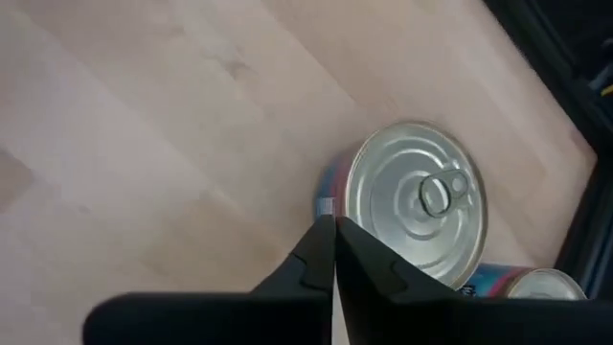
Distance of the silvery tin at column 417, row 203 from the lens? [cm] Around 16.3 cm.
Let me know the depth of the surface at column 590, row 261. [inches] Around 9.7 in.
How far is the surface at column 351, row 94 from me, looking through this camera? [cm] Around 19.1 cm.
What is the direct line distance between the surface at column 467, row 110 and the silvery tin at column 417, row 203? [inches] Around 4.3 in.
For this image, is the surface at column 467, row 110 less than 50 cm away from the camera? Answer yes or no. Yes.
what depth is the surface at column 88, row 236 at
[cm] Around 13.0 cm.
